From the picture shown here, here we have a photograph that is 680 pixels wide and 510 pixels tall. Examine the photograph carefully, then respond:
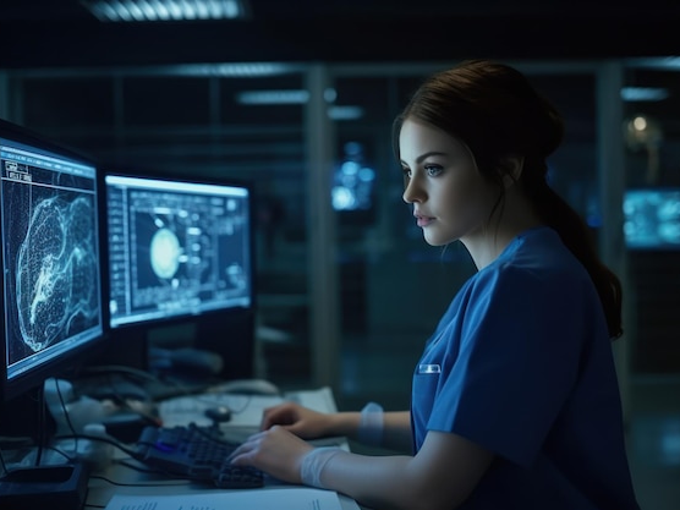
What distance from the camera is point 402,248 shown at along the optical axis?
19.4 feet

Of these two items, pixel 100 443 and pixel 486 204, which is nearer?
pixel 486 204

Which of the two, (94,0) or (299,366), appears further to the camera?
(299,366)

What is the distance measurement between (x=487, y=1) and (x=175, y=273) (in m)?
3.32

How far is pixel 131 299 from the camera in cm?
162

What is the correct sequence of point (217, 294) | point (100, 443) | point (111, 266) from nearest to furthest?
point (100, 443) → point (111, 266) → point (217, 294)

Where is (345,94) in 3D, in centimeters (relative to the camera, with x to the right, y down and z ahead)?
(5, -152, 666)

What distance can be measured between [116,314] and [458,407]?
0.94 m

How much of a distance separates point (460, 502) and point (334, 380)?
3683mm

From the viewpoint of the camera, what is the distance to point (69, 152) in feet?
4.11

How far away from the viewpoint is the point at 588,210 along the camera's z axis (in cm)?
518

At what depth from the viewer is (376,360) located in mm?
6209

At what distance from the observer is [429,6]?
14.2 feet

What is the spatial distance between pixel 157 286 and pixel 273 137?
4.24 metres

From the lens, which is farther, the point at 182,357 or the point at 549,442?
the point at 182,357

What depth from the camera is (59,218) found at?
3.94ft

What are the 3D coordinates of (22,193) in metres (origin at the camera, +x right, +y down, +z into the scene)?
(-0.47, -0.09, 1.04)

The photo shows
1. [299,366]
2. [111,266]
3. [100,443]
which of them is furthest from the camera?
[299,366]

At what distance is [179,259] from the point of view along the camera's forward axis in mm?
1784

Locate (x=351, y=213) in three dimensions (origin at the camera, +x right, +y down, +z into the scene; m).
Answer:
(0.10, -0.35, 5.91)

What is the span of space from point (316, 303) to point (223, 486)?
3425 mm

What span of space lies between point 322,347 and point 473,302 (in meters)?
3.64

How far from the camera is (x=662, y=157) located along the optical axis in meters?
6.11
